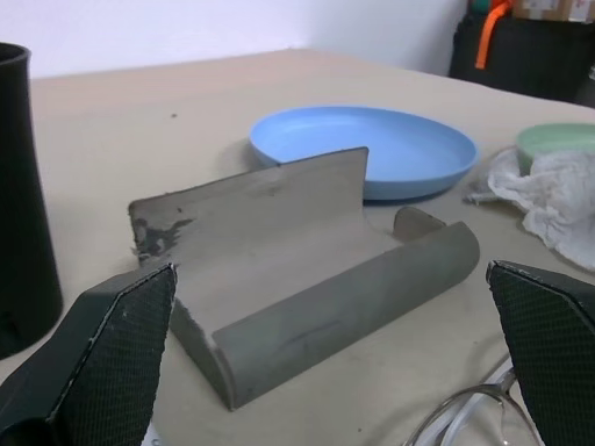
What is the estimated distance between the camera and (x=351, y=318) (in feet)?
0.635

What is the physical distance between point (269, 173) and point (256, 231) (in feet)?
0.112

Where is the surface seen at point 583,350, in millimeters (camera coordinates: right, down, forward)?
(44, 20, 68)

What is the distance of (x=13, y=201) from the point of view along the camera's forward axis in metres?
0.172

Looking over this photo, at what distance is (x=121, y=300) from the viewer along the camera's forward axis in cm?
7.2

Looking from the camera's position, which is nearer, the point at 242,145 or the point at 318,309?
the point at 318,309

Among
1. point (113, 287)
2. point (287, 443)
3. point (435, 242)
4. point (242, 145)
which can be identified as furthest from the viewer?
point (242, 145)

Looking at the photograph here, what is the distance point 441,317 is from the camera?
0.236 meters

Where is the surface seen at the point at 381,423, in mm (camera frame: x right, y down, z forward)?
(33, 79, 175)

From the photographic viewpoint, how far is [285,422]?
0.566 ft

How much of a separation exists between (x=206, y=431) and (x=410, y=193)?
0.221m

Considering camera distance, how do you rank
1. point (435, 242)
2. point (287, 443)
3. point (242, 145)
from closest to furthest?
1. point (287, 443)
2. point (435, 242)
3. point (242, 145)

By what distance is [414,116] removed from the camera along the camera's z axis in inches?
17.80

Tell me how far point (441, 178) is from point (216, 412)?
22.9 centimetres

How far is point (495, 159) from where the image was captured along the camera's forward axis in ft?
1.153

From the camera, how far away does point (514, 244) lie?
0.963 ft

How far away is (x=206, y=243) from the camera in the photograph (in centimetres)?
22.7

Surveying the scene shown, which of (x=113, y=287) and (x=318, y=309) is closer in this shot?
(x=113, y=287)

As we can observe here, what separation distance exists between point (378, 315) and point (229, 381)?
74 millimetres

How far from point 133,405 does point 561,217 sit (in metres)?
0.294

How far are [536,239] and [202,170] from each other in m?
0.256

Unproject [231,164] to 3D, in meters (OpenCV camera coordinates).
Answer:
(-0.057, -0.050, 0.391)
